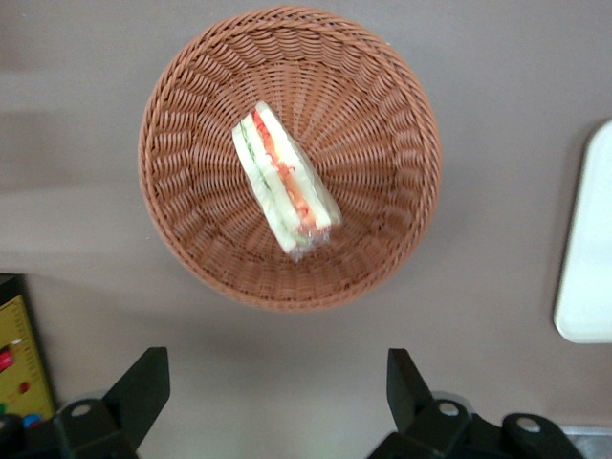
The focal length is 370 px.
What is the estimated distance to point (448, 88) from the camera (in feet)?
1.234

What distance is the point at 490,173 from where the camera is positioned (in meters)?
0.402

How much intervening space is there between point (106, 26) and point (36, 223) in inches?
9.63

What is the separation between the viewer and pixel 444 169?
40.3cm

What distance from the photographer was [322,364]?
0.495 meters

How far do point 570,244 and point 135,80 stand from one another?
1.676ft

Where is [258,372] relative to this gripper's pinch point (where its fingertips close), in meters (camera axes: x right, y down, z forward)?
(-0.056, 0.135, 0.340)

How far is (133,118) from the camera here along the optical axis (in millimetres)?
400

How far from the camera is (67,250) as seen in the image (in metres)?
0.456

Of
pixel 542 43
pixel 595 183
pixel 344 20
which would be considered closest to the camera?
pixel 344 20

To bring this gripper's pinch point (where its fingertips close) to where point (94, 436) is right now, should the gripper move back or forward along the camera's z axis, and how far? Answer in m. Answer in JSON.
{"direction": "back", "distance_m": 0.072}

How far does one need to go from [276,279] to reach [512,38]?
0.343 m

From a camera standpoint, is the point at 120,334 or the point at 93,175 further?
the point at 120,334

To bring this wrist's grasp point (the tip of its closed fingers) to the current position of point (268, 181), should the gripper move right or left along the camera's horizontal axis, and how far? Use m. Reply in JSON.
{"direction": "left", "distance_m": 0.023}

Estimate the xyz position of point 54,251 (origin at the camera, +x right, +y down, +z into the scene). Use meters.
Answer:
(-0.316, 0.020, 0.457)

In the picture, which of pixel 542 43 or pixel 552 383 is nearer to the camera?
pixel 542 43

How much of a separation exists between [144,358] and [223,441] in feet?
1.620

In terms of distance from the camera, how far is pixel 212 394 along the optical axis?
52.0 cm

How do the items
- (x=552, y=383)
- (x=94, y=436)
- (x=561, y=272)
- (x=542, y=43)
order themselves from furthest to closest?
(x=552, y=383)
(x=561, y=272)
(x=542, y=43)
(x=94, y=436)

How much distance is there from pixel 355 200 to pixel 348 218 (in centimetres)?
2.1

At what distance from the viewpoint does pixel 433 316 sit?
463 millimetres

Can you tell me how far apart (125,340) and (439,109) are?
483mm

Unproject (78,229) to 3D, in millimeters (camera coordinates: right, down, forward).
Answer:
(-278, -7, 446)

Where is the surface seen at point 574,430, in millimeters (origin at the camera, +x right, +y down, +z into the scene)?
(366, 270, 509)

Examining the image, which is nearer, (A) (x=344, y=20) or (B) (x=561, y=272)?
(A) (x=344, y=20)

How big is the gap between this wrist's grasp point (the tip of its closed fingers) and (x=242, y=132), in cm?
25.2

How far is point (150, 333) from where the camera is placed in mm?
491
